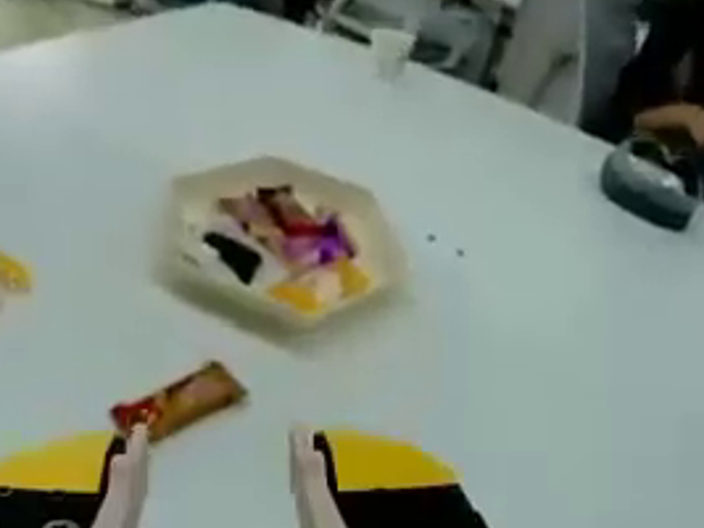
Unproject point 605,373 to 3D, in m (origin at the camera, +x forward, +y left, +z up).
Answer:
(0.455, -0.228, -0.102)

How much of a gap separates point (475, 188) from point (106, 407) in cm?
50.3

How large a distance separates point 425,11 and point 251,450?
2082 millimetres

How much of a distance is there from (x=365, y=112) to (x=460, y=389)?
491 mm

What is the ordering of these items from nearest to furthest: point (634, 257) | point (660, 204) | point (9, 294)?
point (9, 294), point (634, 257), point (660, 204)

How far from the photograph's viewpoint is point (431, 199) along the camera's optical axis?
0.620 metres

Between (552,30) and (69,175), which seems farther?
(552,30)

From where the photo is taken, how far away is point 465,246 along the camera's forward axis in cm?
55.9

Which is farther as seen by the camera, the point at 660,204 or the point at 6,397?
the point at 660,204

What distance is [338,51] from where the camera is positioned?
101.1 cm

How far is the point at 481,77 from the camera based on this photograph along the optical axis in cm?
254.5

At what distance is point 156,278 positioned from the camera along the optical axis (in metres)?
0.412

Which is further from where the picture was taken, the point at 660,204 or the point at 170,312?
the point at 660,204

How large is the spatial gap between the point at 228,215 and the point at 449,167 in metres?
0.336

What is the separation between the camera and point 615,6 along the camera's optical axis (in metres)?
1.146

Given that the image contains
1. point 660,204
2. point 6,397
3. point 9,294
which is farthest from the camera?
point 660,204

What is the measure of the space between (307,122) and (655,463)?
1.851 ft

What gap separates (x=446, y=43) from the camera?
7.172ft

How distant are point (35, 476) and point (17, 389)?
0.881ft

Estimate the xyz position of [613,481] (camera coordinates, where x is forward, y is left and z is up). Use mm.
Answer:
(362, -201, -165)

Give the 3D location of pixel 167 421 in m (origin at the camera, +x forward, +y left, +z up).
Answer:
(0.307, 0.103, -0.095)

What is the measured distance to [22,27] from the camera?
2.742 metres

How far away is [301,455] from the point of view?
0.104m
